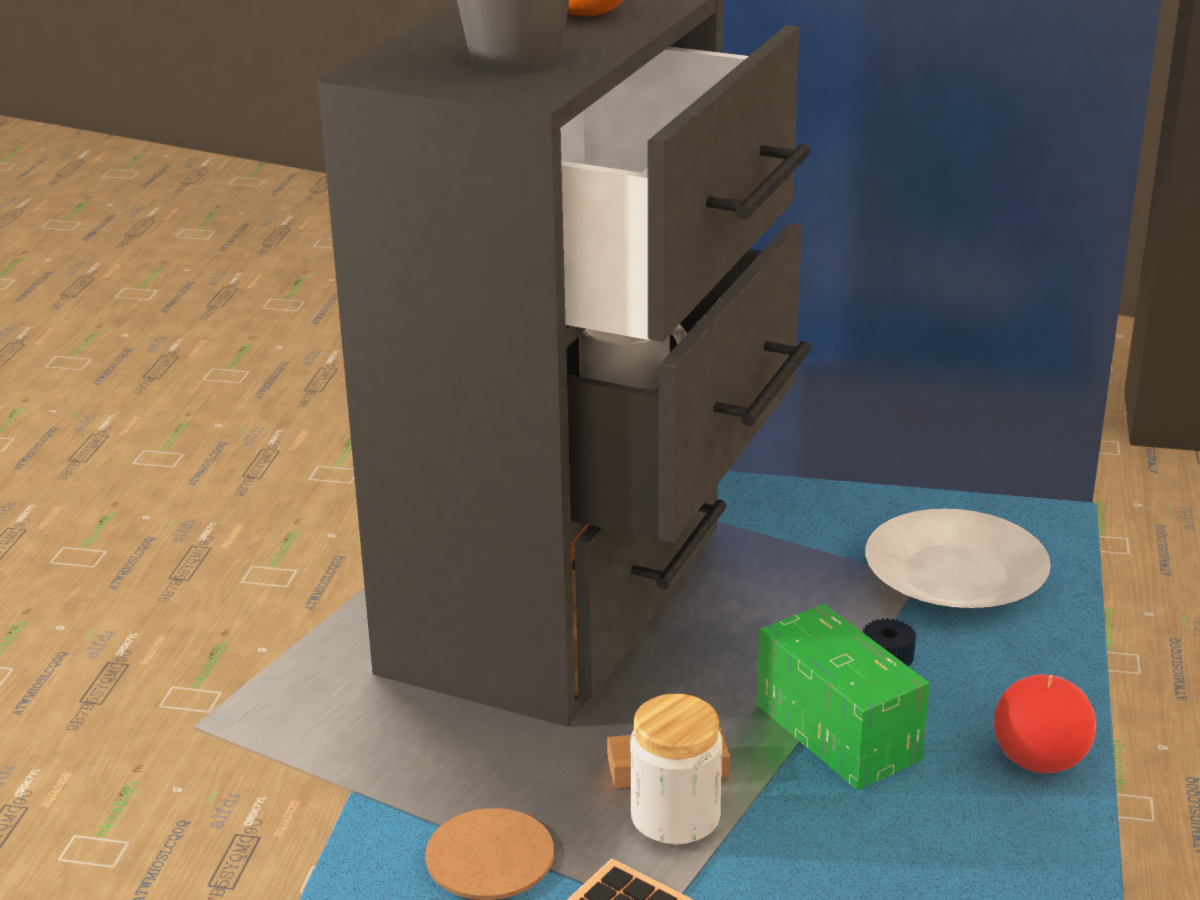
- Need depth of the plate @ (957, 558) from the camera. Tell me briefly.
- Relative to the camera, the plate @ (957, 558) sits at a depth of 1.65 metres.
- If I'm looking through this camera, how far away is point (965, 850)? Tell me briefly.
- Point (965, 850) sits 1.33 metres from the camera.
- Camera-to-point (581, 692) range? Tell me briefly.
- The camera is separated from point (581, 692) by 1.46 metres.
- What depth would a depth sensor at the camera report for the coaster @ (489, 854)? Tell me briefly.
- The distance from the camera to the coaster @ (489, 854) is 1.32 metres.
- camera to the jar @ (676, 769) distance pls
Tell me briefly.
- From the lens, the jar @ (676, 769) is about 1.30 metres away.
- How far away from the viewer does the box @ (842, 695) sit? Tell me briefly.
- The depth of the box @ (842, 695) is 1.37 metres.
